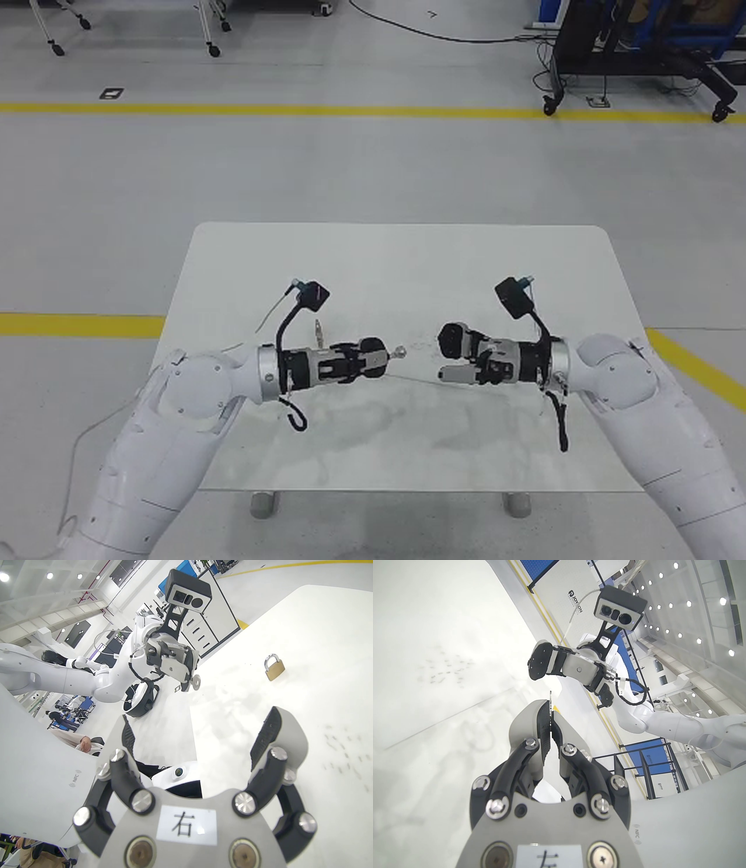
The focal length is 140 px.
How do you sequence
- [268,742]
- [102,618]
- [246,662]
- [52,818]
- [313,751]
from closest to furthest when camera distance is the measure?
[268,742] < [313,751] < [52,818] < [246,662] < [102,618]

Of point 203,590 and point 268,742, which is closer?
point 268,742

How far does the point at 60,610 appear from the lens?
11.995ft

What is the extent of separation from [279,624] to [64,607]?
5943 mm

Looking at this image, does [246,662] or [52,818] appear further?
[246,662]

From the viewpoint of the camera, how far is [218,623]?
5.615ft

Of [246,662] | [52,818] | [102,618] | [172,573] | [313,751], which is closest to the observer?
[172,573]

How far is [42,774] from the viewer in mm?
254

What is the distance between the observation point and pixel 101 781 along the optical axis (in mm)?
77

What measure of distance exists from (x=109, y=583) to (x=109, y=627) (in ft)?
4.377

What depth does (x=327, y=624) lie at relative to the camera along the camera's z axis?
31.3 centimetres

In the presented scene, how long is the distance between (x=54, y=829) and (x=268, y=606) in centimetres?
261.3

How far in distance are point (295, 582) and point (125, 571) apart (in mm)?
4844

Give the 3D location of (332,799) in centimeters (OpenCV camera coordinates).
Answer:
(19.2, 12.4, 16.5)

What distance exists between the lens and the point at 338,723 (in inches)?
8.11

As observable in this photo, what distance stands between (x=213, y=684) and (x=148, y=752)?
4.316ft

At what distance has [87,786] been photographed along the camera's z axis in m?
0.305

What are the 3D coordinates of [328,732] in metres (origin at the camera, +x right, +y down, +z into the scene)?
(0.224, 0.042, 0.209)

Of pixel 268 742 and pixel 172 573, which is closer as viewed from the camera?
pixel 268 742

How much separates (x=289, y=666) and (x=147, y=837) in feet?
1.337

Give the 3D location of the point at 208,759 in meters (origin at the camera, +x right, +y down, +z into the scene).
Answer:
(0.052, 0.126, 0.336)

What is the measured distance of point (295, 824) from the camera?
5.5cm

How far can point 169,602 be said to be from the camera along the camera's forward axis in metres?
0.210
